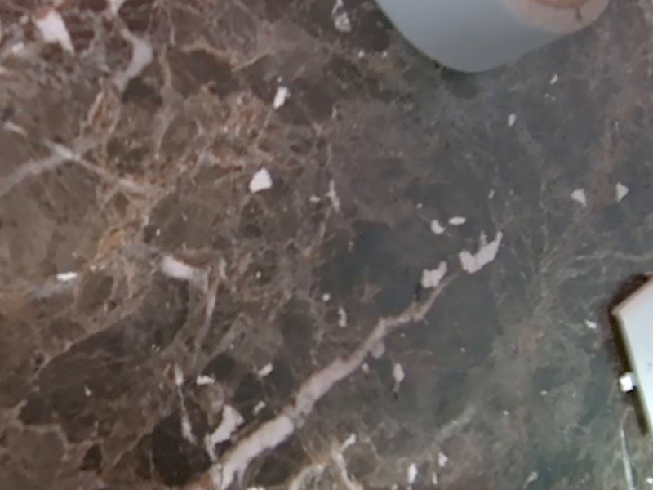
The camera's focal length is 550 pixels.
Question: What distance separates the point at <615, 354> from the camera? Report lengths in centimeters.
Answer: 22.8

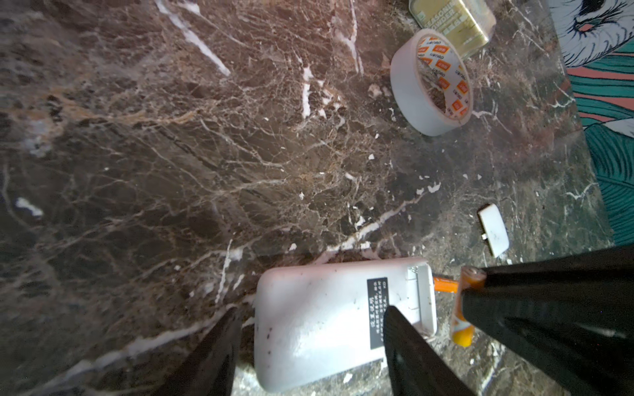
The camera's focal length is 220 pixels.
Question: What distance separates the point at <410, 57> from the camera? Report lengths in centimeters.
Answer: 19.1

